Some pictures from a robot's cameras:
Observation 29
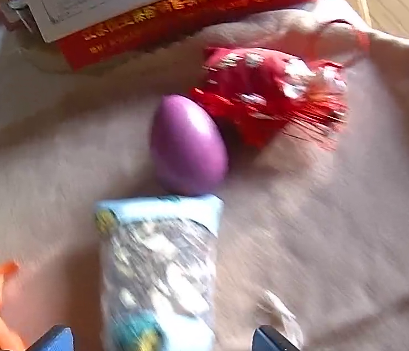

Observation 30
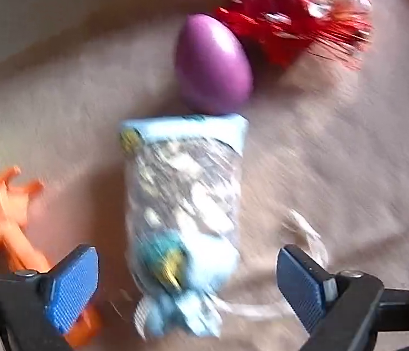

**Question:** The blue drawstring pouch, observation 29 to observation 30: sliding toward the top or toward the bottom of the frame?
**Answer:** toward the top

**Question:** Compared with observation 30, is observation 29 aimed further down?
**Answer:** no

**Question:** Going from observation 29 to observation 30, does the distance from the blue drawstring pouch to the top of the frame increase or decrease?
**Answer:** decrease

